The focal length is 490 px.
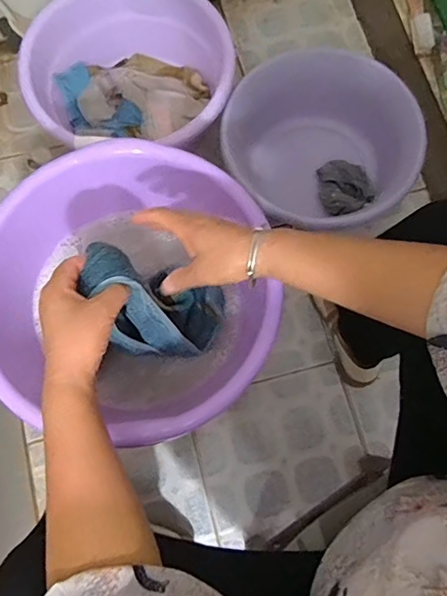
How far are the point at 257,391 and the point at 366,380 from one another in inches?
7.92

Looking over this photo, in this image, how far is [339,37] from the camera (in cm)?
110.0

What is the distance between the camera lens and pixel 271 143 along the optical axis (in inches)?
41.38

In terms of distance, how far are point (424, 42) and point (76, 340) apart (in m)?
1.016

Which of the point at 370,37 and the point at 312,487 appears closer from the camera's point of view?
the point at 312,487

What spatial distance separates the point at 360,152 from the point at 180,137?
37.9 centimetres

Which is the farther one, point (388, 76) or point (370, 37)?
point (370, 37)

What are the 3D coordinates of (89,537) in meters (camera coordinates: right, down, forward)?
(-0.095, 0.169, 0.340)

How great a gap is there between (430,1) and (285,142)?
458mm

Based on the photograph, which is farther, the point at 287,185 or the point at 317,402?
the point at 287,185

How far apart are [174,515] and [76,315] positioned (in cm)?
54.9

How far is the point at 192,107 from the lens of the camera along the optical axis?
96.9 cm

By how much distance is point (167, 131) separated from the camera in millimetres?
969

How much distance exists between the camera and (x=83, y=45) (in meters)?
1.055

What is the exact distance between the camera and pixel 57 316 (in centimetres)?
41.4

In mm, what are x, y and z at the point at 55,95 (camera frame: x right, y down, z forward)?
(-341, -411, 996)

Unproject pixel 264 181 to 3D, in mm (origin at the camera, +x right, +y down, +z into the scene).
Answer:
(90, -259, 1086)

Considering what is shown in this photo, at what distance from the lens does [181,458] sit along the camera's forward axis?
0.876 m

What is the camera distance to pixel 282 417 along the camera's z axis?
897 millimetres

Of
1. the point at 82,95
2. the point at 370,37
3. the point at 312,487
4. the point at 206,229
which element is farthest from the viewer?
the point at 370,37

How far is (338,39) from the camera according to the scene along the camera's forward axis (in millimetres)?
1099

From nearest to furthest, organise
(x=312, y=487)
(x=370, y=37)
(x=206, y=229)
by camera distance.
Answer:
1. (x=206, y=229)
2. (x=312, y=487)
3. (x=370, y=37)

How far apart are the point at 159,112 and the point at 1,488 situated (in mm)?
731
